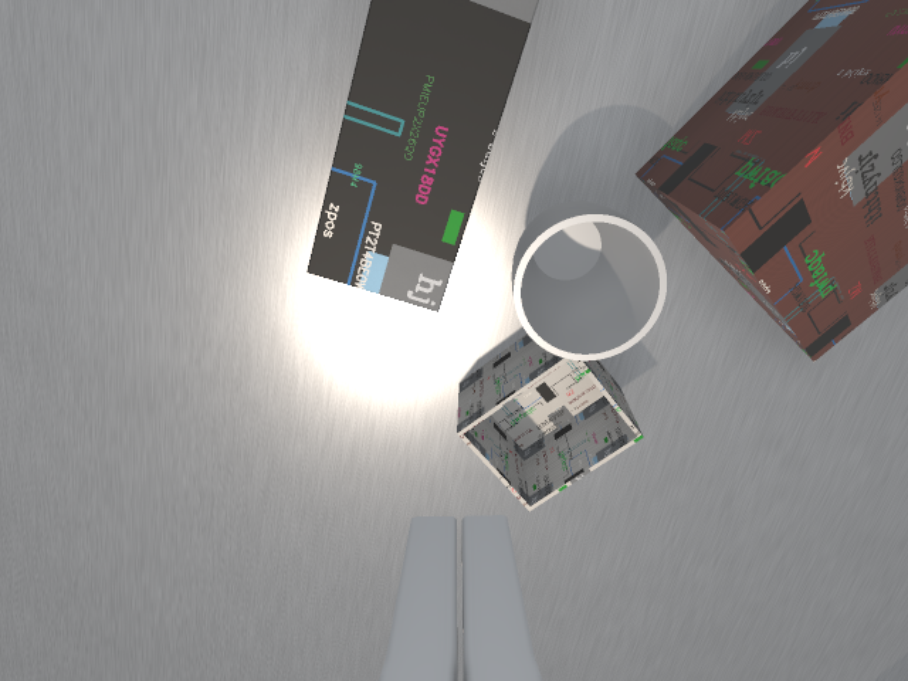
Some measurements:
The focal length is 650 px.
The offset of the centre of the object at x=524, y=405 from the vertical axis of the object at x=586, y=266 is 9 centimeters.
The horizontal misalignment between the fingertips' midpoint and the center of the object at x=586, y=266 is 6 centimeters.
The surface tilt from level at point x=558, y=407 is 0 degrees.
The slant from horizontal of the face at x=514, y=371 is 90 degrees.
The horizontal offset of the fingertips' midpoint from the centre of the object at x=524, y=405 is 11 centimeters.
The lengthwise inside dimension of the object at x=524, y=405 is 7 centimeters.
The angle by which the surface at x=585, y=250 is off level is 0 degrees.
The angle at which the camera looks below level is 67 degrees.
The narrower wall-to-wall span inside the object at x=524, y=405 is 6 centimeters.
